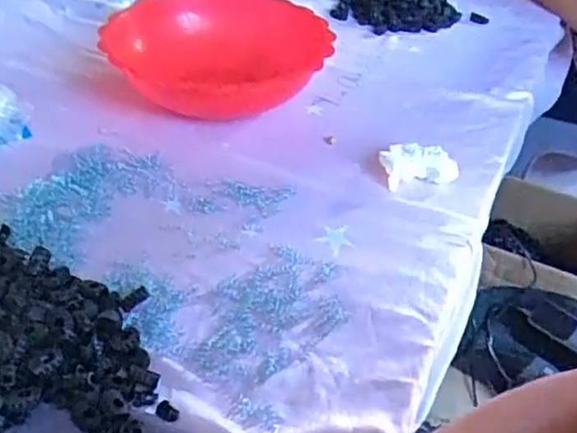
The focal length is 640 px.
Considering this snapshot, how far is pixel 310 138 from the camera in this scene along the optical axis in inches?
26.95

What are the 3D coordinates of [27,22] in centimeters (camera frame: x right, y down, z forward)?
(-36.2, -26.9, 89.8)

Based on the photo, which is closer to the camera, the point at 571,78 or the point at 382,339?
the point at 382,339

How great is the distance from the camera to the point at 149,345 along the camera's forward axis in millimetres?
449

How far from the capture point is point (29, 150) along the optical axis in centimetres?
65.2

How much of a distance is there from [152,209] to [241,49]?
0.974ft

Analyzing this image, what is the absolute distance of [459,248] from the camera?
0.54 metres

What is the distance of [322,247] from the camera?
542 mm

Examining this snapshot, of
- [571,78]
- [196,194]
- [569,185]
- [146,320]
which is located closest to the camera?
[146,320]

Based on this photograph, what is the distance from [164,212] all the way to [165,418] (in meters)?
0.22

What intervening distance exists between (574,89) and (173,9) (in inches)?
24.85

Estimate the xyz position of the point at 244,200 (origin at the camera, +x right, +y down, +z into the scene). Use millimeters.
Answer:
(-41, -15, 597)

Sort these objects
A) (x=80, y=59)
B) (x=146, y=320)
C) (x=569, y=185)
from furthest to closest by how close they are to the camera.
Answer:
(x=569, y=185) → (x=80, y=59) → (x=146, y=320)

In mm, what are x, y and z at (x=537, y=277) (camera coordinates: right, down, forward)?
(374, 92, 950)

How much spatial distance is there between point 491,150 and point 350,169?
0.16 metres

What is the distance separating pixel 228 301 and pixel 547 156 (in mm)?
833

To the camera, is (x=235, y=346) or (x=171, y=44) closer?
(x=235, y=346)

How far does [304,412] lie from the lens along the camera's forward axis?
1.379 ft

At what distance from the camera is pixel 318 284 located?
509mm

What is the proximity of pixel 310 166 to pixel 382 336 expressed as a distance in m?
0.23

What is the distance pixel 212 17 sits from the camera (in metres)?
0.77

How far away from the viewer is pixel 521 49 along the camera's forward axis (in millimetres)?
869
